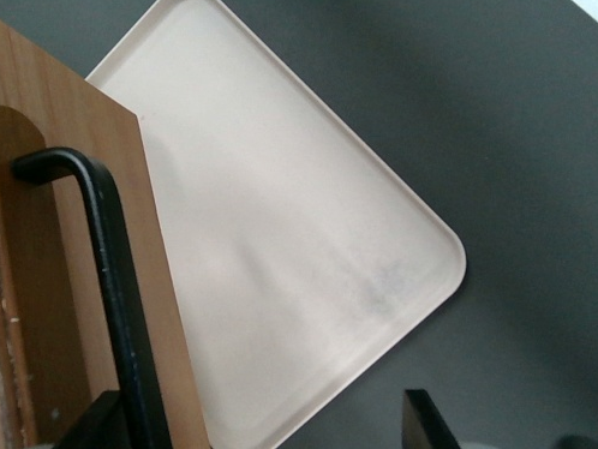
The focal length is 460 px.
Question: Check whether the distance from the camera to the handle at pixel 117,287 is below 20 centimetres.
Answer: Yes.

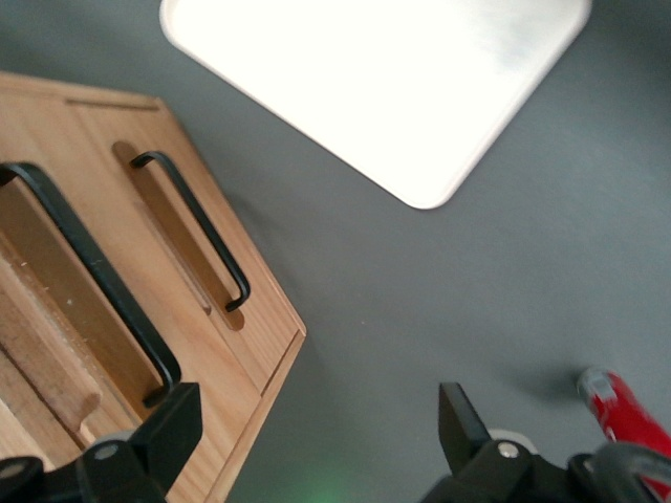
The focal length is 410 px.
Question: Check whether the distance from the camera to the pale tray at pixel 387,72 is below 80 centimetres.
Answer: Yes.

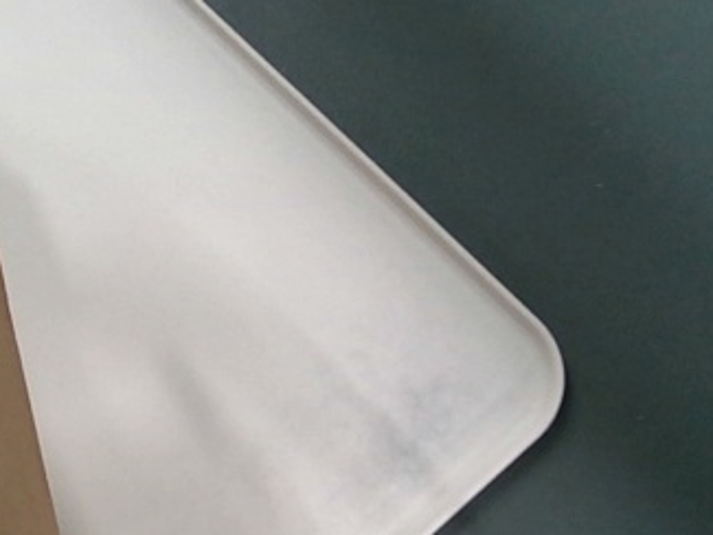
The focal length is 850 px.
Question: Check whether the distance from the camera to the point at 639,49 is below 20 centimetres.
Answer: No.

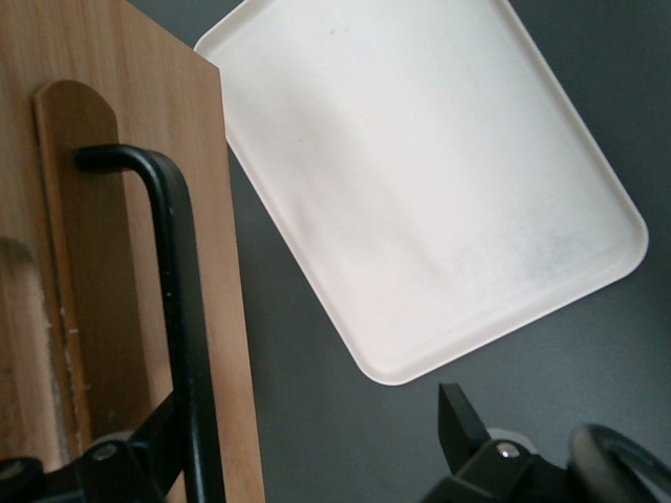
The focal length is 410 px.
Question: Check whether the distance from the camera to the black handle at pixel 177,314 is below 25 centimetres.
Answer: Yes.

